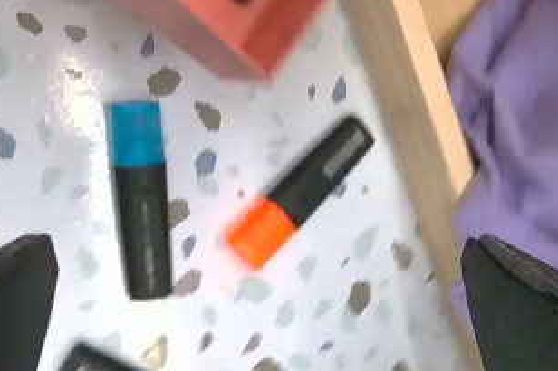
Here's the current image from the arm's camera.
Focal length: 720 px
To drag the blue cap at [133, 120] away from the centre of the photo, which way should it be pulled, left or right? left
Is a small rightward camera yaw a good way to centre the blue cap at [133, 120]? no
